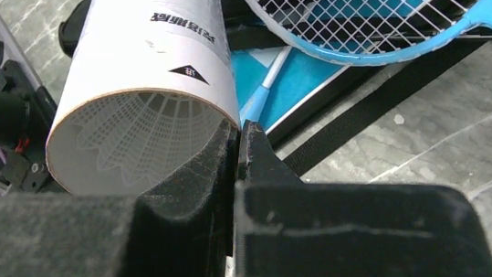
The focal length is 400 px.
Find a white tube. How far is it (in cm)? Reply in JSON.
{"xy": [158, 0], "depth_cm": 15.4}
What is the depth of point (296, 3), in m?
0.298
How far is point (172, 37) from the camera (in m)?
0.139
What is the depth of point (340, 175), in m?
0.285
